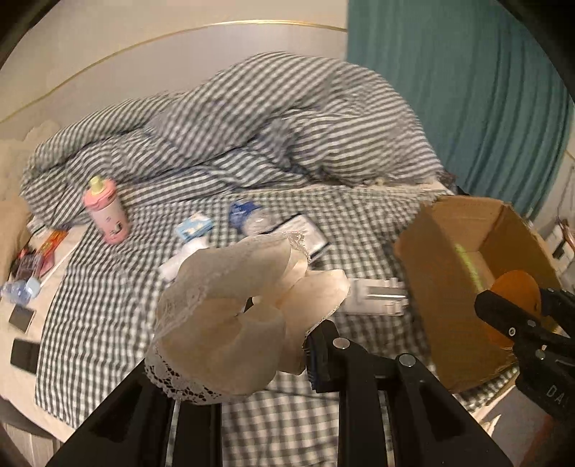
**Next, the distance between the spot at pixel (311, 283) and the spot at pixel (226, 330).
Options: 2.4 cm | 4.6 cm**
4.6 cm

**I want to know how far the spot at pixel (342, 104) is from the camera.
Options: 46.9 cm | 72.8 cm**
46.9 cm

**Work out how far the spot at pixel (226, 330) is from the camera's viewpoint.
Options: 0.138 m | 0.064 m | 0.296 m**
0.064 m

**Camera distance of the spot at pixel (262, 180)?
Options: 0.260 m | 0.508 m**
0.508 m

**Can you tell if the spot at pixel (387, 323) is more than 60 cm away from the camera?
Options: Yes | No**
No

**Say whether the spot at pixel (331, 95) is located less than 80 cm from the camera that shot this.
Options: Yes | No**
Yes

